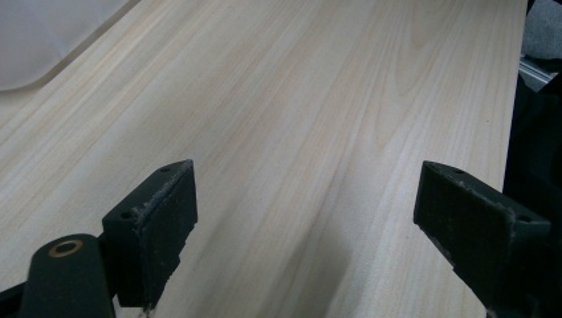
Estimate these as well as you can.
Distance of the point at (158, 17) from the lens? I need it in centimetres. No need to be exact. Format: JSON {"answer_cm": 16}
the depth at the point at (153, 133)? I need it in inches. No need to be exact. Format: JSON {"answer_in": 5}
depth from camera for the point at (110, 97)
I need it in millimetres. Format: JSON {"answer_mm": 139}
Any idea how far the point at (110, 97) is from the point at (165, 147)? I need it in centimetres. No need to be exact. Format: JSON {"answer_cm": 4}
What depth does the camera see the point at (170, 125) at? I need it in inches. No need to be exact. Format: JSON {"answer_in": 5}
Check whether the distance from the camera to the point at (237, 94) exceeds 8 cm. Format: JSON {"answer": true}
